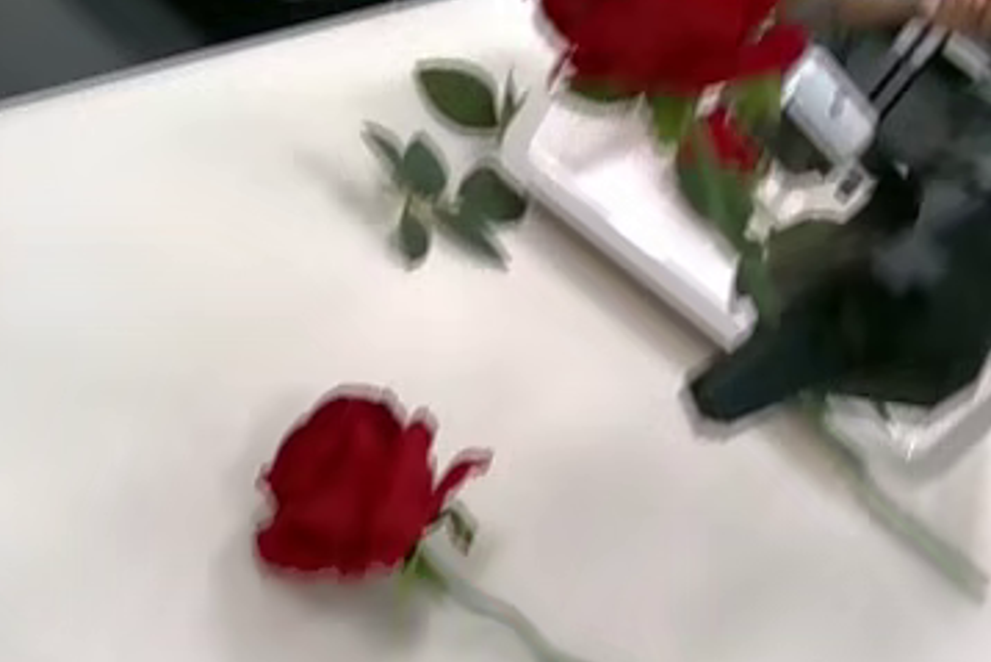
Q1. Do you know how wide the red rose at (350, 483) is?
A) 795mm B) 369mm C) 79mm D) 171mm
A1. C) 79mm

